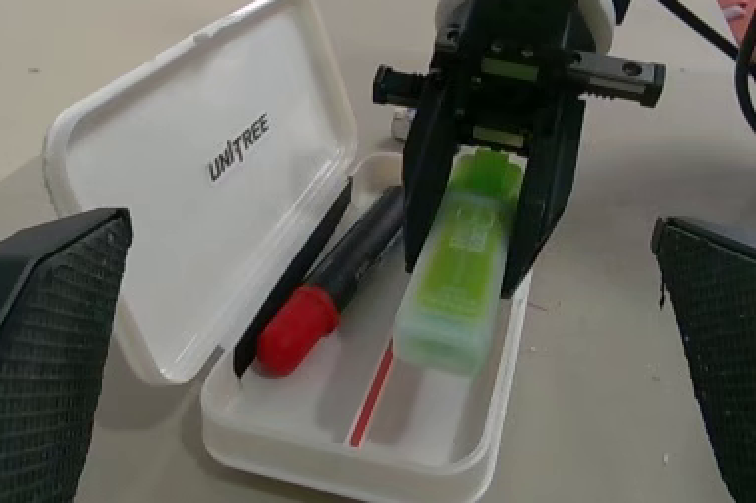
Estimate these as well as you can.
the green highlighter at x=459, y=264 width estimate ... 2.4 cm
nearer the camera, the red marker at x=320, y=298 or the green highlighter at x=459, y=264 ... the green highlighter
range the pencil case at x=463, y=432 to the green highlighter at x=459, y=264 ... 4.9 cm
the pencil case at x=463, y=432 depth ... 22.5 cm
